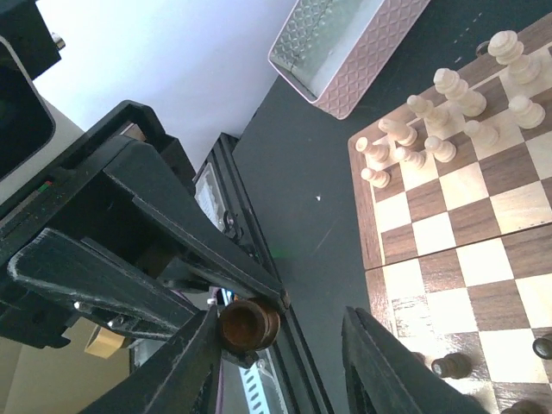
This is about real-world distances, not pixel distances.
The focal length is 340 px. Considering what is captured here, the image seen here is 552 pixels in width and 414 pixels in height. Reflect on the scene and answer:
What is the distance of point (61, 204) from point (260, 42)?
0.552 metres

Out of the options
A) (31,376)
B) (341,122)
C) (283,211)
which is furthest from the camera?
(31,376)

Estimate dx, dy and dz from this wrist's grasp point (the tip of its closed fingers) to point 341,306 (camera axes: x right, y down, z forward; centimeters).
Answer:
(6.8, 6.9, 25.4)

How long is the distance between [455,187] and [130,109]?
0.232 m

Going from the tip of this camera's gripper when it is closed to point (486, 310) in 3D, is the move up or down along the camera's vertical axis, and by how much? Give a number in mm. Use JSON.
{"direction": "down", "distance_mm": 35}

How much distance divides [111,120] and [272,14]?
50.9 centimetres

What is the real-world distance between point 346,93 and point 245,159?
249 mm

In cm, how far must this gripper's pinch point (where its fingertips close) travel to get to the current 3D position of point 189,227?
4.6

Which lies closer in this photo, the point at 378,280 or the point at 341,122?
the point at 378,280

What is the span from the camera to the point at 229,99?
0.640m

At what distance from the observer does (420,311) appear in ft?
0.846

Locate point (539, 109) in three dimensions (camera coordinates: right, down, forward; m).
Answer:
(0.173, -0.064, 0.217)

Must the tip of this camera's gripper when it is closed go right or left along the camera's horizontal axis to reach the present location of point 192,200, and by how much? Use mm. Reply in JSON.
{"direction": "left", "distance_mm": 31}

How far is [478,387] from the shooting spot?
0.711ft

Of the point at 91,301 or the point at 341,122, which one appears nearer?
the point at 91,301

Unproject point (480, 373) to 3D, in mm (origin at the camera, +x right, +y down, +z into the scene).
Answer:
(136, 108, 218)

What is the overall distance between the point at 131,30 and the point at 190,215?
0.519 meters

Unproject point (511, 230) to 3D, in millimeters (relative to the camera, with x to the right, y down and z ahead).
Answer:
(158, 15, 221)

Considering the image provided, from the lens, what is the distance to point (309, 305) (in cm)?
38.8

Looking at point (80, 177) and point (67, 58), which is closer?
point (80, 177)

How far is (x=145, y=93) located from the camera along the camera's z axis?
58.6 centimetres

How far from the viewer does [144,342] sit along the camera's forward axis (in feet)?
2.538

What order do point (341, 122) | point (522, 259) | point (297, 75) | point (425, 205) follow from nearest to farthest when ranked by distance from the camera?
1. point (522, 259)
2. point (425, 205)
3. point (341, 122)
4. point (297, 75)

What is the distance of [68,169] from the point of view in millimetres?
131

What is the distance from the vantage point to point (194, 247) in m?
0.116

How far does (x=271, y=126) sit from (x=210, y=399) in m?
0.498

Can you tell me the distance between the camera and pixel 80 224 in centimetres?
12.2
